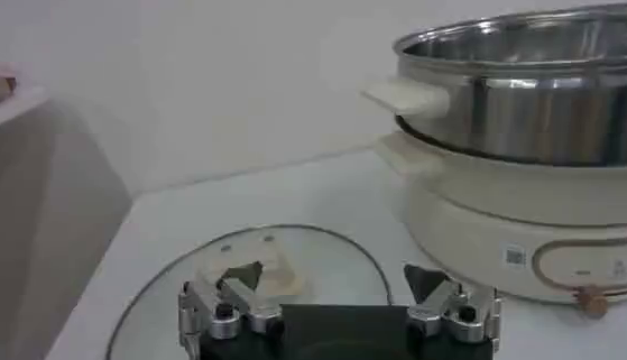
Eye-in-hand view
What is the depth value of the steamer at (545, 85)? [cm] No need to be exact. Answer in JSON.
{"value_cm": 24}
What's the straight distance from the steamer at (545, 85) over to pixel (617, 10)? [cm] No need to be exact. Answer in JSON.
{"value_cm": 27}
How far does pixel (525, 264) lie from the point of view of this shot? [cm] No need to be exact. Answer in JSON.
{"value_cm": 32}
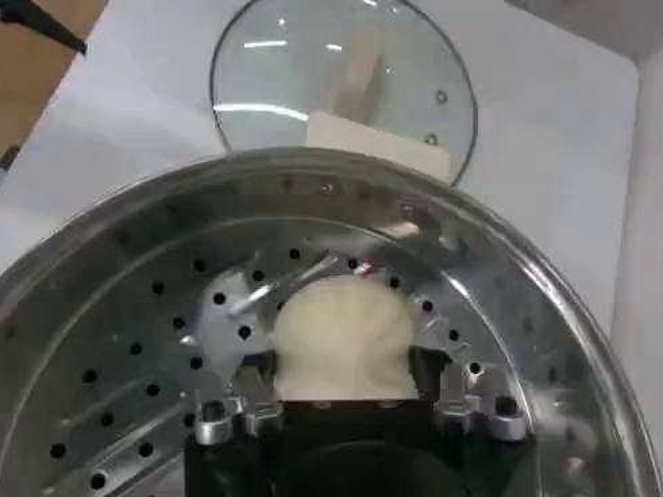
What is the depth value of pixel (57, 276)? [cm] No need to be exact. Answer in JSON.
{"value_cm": 17}
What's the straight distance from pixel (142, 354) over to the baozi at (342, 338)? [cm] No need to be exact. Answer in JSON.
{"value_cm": 11}
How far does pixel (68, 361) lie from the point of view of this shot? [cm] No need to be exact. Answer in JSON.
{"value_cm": 21}
